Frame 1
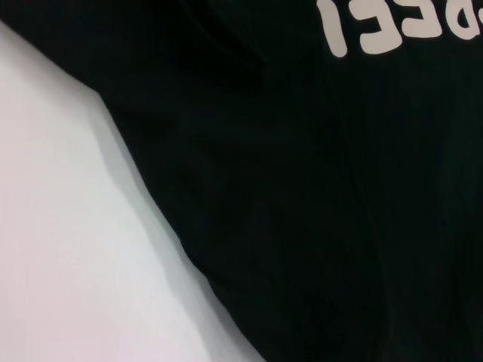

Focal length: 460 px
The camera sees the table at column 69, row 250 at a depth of 182 millimetres.
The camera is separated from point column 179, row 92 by 218 millimetres.
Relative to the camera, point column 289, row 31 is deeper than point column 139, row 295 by 60 millimetres.
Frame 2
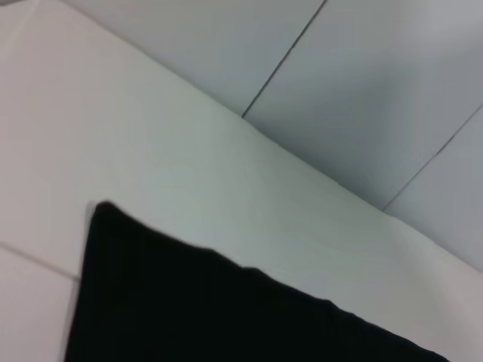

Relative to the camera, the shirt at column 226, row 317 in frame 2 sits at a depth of 358 millimetres.
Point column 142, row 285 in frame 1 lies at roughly 191 millimetres from the camera.
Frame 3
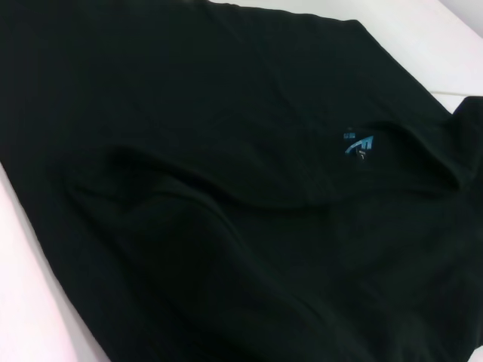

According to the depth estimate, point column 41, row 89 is 303 millimetres from the camera.
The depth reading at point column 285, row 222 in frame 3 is 313 millimetres.
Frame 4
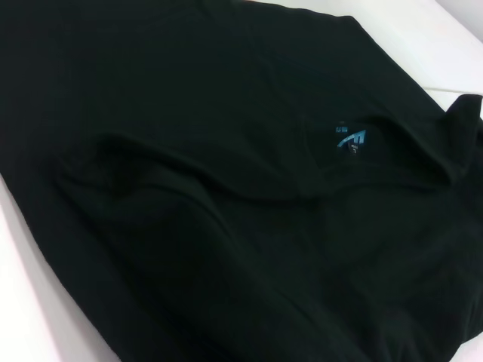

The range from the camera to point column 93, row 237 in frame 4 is 240 millimetres.
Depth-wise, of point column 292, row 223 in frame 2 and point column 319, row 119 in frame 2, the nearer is point column 292, row 223 in frame 2.
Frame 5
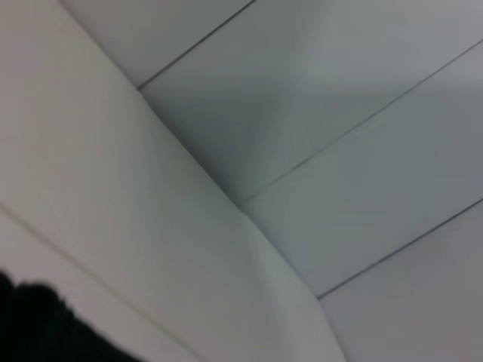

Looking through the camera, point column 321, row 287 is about 1268 millimetres away.
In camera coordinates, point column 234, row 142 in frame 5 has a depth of 1030 millimetres.
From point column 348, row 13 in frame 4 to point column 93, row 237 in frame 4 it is 579 millimetres.
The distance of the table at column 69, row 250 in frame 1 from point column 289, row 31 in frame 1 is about 158 millimetres.
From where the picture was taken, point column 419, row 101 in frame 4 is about 572 millimetres away.
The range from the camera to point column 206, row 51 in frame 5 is 921 millimetres.
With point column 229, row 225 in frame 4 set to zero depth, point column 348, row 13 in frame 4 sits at 402 millimetres.
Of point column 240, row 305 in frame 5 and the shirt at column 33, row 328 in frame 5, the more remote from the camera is point column 240, row 305 in frame 5.
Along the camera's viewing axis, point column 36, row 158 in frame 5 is 415 millimetres out.
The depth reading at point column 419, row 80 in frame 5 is 1034 millimetres.
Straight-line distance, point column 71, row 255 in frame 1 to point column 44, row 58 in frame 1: 85 millimetres.
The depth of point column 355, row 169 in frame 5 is 1117 millimetres.
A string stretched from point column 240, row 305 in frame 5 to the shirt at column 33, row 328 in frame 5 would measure 441 millimetres.
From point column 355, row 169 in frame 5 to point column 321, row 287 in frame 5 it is 356 millimetres.
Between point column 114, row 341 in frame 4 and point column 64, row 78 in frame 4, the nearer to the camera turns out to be point column 114, row 341 in frame 4.
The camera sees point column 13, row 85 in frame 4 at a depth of 289 millimetres.
